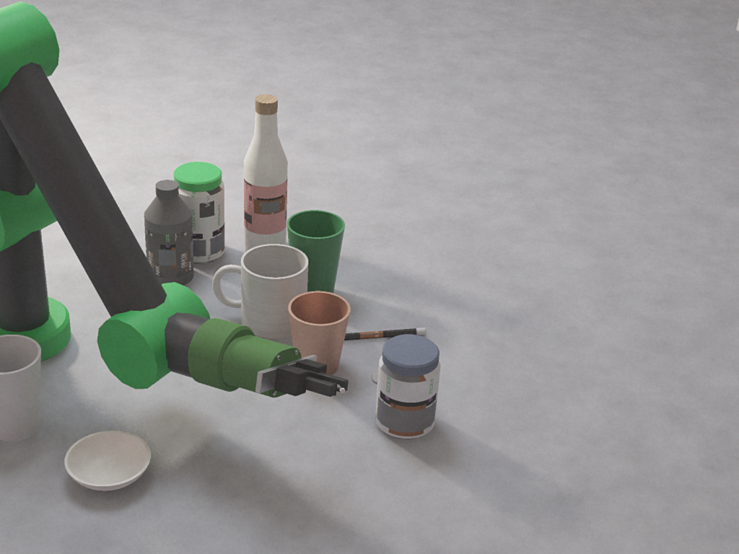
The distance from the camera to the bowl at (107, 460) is 1.31 m.
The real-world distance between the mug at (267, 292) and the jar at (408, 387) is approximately 0.26 m.
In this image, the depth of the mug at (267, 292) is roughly 1.49 m.
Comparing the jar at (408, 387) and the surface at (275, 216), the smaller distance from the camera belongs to the jar at (408, 387).
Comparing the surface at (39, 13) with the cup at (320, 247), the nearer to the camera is the surface at (39, 13).
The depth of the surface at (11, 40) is 1.26 m.
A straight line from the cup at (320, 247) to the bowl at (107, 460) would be 0.40 m long.
